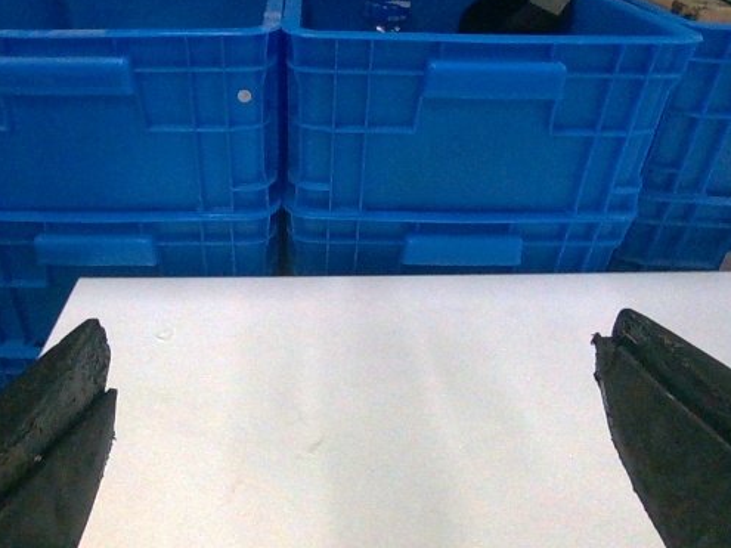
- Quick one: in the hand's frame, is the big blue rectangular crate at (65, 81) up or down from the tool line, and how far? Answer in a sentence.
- In gripper coordinates, the vertical correction needed to align with the big blue rectangular crate at (65, 81) is 0.072 meters down.
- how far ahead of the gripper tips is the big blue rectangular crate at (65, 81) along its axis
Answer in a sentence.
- The along-axis distance from the fingertips to the big blue rectangular crate at (65, 81) works out to 0.347 meters.
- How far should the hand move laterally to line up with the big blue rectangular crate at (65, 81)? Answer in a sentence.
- Compared with the fingertips, the big blue rectangular crate at (65, 81) sits off to the side by 0.184 meters left.
